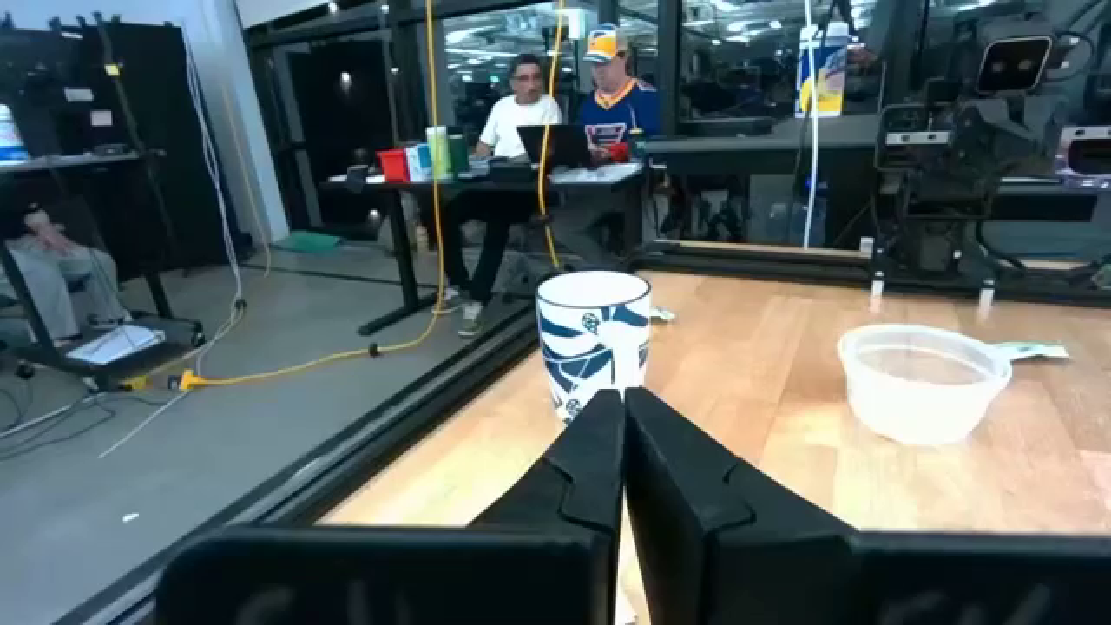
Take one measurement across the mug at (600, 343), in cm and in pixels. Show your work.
True size: about 7.8 cm
Edges: (542, 350), (649, 338)
Apparent size = sqrt((649 - 542)^2 + (350 - 338)^2) = 108 px
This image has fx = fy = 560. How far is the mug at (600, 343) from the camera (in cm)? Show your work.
Depth = focal length * true size / apparent size = 560 * 7.8 / 108 = 40.4 cm
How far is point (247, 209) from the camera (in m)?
4.52
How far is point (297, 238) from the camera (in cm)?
481.6
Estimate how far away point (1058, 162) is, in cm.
46.8
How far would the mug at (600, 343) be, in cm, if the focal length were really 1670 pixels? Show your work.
Depth = focal length * true size / apparent size = 1670 * 7.8 / 108 = 120.6 cm
